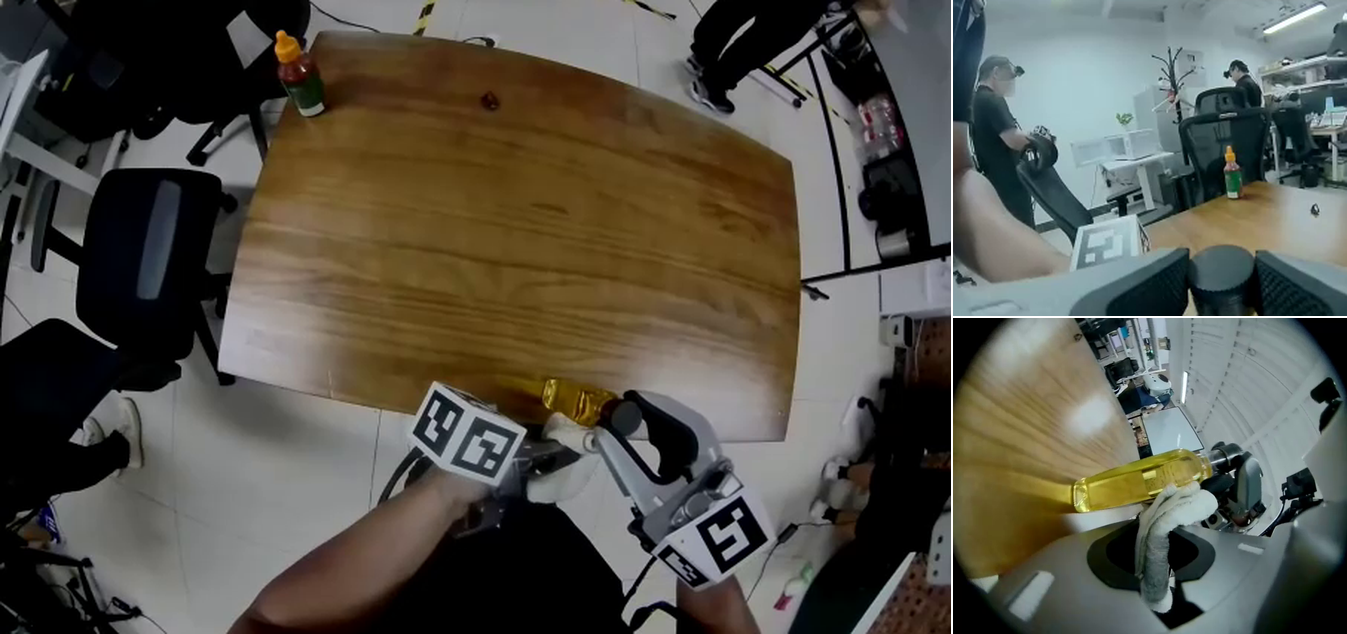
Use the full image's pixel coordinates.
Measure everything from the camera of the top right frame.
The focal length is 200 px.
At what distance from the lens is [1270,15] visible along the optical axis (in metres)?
2.809

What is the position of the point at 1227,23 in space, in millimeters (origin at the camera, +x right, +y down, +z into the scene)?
(1282, -2579, 3159)

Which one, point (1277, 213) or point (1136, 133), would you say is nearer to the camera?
point (1277, 213)

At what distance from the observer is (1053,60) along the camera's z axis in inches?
102.86

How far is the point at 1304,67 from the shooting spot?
8.936ft

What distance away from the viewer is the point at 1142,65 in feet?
9.561

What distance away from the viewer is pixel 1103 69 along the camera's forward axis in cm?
278.8

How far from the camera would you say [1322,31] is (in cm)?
234.8

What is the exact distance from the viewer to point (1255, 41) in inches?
133.02

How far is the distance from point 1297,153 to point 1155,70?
2.363 meters

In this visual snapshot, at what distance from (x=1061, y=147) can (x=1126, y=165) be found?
1.400 metres

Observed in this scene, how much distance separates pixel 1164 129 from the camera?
2.354 metres

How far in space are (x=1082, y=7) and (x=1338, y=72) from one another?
3.448 meters

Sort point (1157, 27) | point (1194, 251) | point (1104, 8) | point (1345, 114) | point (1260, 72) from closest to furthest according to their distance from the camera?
point (1194, 251), point (1345, 114), point (1104, 8), point (1157, 27), point (1260, 72)

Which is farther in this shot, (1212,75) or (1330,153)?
(1212,75)

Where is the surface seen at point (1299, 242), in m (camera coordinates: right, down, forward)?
(0.291, 0.182, 0.315)

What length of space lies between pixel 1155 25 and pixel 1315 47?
313.0 centimetres

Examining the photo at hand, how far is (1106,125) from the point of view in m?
2.842

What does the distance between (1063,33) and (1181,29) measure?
5.764 feet

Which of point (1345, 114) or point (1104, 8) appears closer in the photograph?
point (1345, 114)

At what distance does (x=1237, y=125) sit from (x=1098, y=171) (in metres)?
2.209

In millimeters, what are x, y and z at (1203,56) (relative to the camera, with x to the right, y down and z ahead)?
(785, -1679, 3009)

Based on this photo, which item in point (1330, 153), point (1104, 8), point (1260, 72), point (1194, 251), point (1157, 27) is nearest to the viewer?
point (1194, 251)
